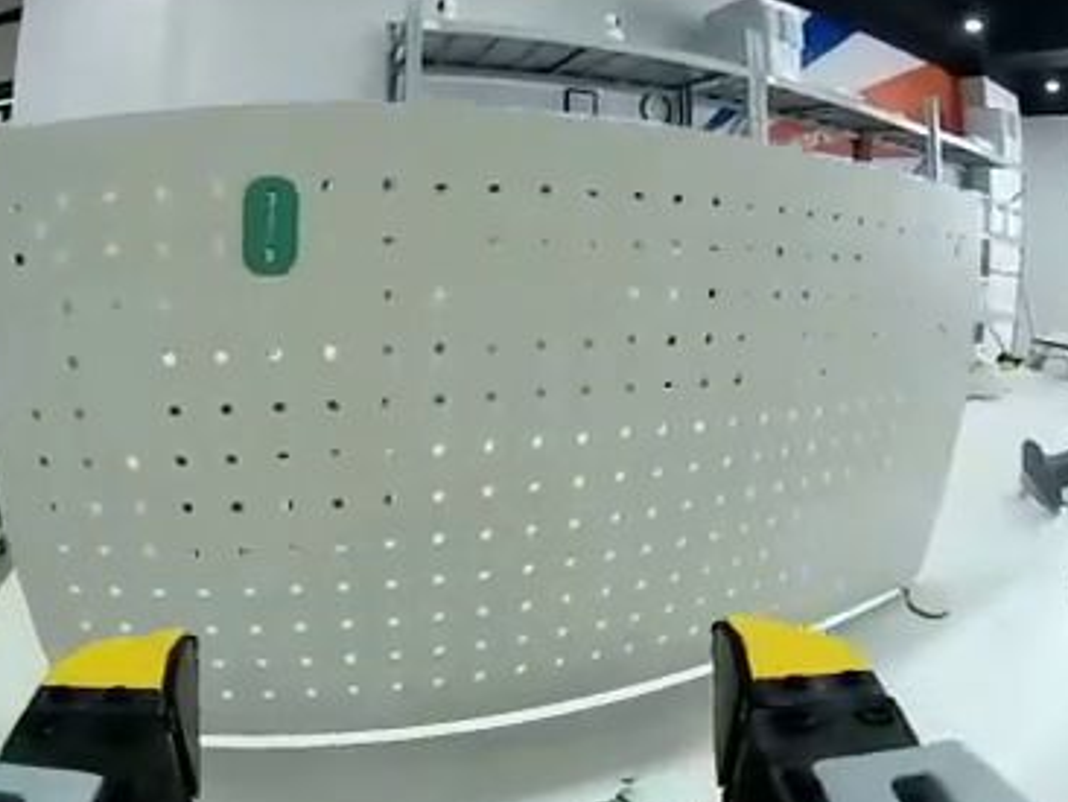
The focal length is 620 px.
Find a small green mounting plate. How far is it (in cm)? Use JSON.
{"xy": [267, 226], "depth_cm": 26.8}
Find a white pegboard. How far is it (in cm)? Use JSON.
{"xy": [488, 421], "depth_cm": 30.8}
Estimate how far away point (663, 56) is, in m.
2.237
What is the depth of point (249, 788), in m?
0.285
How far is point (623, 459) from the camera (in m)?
0.330
